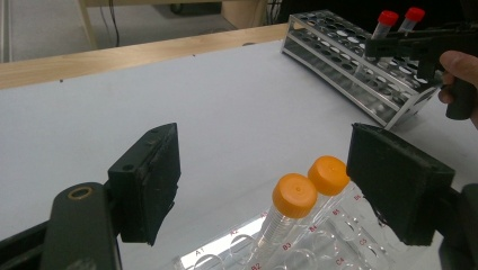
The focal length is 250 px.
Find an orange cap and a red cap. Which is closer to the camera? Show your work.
Orange cap: pixel (294, 194), depth ≈ 12.1 cm
Red cap: pixel (389, 17), depth ≈ 30.7 cm
Depths: 12.1 < 30.7
Answer: orange cap
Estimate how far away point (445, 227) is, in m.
0.064
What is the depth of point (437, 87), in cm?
34.5
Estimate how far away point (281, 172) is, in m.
0.281
